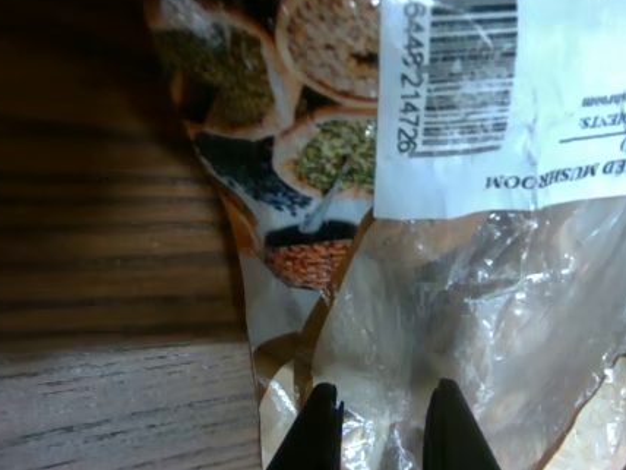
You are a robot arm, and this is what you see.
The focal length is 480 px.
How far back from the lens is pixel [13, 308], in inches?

Approximately 3.2 in.

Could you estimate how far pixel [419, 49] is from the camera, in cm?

About 5.4 cm from the camera.

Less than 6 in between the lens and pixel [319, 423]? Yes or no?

Yes

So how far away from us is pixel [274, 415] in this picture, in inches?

About 4.1 in.

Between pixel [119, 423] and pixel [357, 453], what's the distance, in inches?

I get 2.0 in.

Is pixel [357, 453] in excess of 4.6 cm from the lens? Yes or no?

Yes

